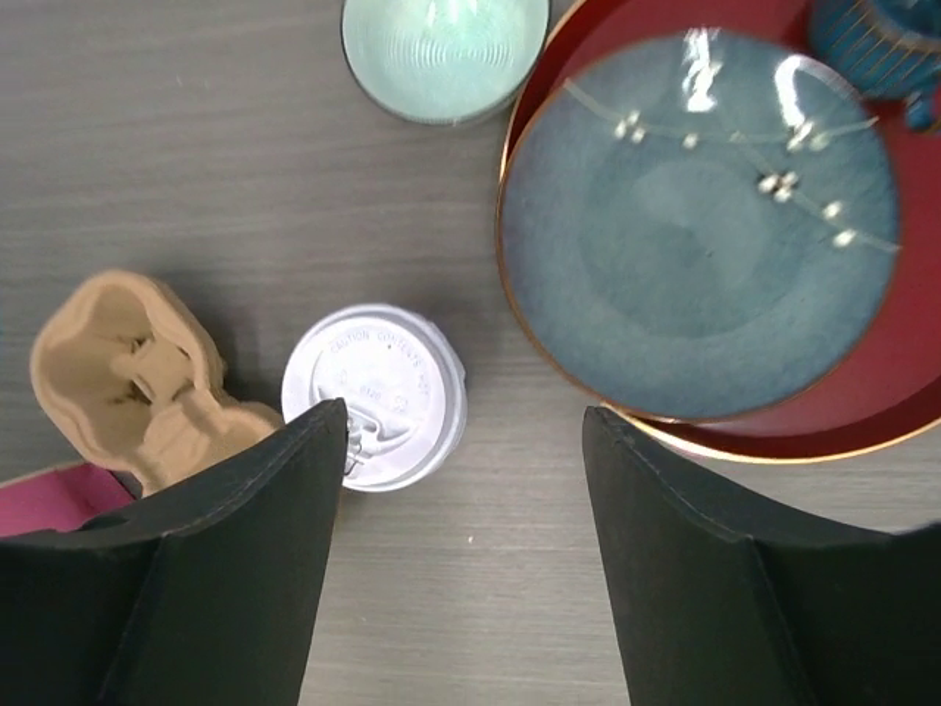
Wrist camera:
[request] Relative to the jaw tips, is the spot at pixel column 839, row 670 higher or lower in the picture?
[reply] lower
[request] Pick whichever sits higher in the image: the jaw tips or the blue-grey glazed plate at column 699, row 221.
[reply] the blue-grey glazed plate at column 699, row 221
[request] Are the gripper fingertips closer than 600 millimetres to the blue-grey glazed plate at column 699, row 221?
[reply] yes
